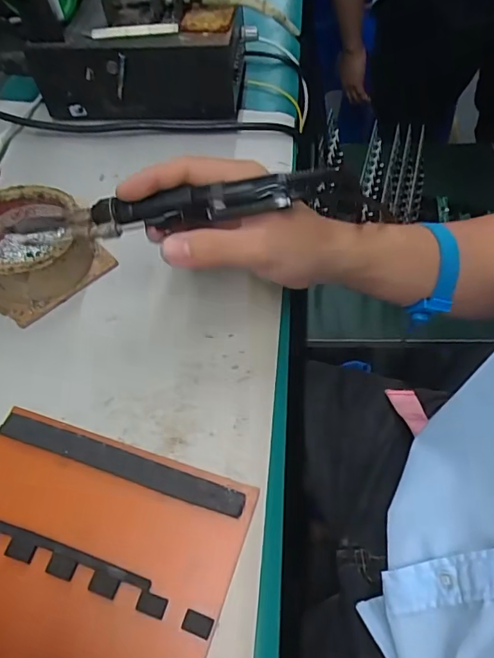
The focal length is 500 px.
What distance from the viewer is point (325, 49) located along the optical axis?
1.19m

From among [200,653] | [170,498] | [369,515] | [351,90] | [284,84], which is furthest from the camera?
[351,90]

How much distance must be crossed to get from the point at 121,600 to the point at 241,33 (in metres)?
0.47

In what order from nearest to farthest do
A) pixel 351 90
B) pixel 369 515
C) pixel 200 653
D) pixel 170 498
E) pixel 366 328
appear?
pixel 200 653, pixel 170 498, pixel 369 515, pixel 366 328, pixel 351 90

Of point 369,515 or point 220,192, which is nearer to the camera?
point 220,192

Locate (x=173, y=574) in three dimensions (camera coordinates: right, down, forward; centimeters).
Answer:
(-4.1, 13.8, 28.0)

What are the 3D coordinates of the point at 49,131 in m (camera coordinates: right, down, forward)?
(-0.180, -0.180, 0.455)

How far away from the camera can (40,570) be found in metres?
0.28

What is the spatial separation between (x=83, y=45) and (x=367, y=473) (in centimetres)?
47.4

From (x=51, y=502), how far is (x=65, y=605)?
58 millimetres

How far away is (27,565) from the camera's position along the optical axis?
281 millimetres

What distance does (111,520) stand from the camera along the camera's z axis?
297mm

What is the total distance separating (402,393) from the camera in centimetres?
55.5

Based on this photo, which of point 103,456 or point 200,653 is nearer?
point 200,653

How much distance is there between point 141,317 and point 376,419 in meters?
0.30

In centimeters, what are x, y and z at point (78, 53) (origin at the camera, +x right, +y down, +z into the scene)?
(-14.0, -23.0, 41.6)

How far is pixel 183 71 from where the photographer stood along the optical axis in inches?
16.55

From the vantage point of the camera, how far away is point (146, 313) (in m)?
0.37

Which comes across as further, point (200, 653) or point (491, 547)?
point (491, 547)

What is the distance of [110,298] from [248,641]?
0.798ft

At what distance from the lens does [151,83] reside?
43.2 cm

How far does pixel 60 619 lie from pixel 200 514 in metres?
0.09

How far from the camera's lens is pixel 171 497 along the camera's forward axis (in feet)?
0.98
